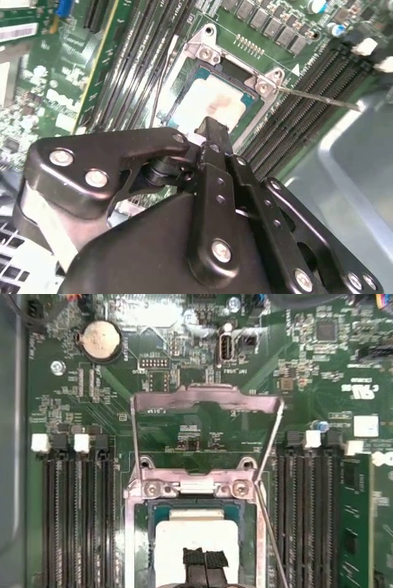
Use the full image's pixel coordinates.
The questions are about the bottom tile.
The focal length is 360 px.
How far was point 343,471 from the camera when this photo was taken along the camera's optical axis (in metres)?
0.189

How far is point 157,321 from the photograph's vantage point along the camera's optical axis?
0.192m

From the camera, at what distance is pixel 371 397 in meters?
0.201

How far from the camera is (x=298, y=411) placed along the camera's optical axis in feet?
0.650

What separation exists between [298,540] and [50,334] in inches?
6.91

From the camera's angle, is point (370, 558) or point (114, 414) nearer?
point (370, 558)

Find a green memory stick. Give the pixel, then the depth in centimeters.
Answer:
(354,523), 17.9 centimeters

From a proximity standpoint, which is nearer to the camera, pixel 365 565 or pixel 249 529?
pixel 365 565

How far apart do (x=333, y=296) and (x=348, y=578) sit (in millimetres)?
148

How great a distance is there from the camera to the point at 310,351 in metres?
0.198

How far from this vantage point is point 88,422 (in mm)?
191

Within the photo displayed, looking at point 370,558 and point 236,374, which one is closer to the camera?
point 370,558

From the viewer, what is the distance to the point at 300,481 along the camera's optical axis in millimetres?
195

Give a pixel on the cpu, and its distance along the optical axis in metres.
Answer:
(189,533), 0.186 metres

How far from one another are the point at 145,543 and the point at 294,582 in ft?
0.275

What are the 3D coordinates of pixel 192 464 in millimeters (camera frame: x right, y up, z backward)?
(-2, -13, -195)

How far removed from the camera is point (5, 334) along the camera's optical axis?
16.7cm

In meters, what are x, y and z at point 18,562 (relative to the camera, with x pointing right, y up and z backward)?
(-0.093, -0.064, -0.185)

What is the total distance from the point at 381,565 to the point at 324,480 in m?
0.060
